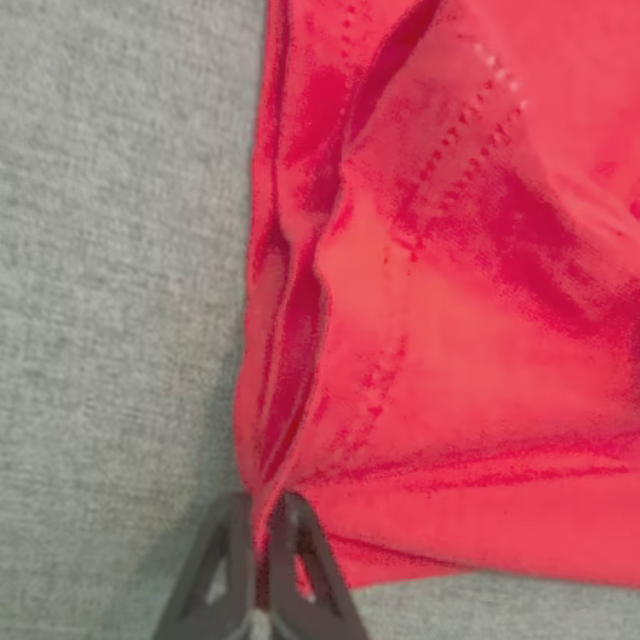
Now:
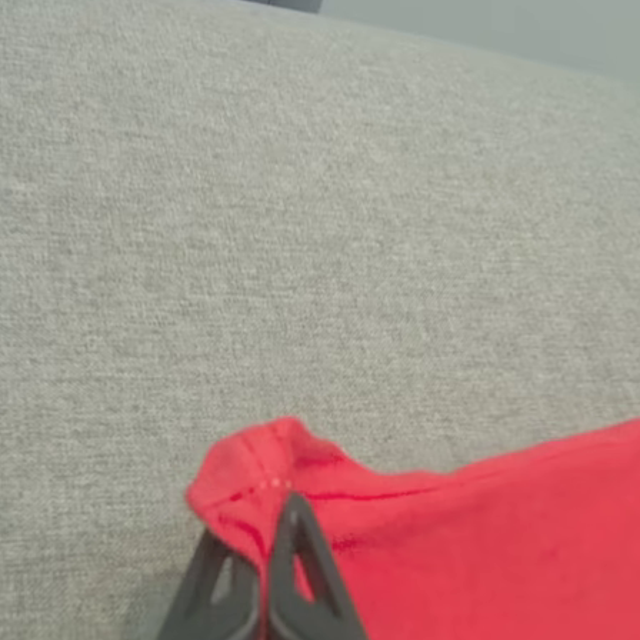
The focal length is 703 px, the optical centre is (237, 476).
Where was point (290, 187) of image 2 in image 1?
out of view
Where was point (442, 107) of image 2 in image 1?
out of view
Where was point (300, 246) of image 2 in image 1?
out of view
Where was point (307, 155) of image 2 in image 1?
out of view
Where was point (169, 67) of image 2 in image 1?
out of view
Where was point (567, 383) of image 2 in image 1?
out of view
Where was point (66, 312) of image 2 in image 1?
out of view
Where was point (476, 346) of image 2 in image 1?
out of view
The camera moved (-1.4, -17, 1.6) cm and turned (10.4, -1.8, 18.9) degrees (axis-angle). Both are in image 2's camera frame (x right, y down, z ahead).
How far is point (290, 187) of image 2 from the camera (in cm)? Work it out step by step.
In image 1: out of view, so can't triangulate
Depth ≈ 20.2 cm
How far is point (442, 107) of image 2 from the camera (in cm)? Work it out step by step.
In image 1: out of view, so can't triangulate
Depth ≈ 24.0 cm
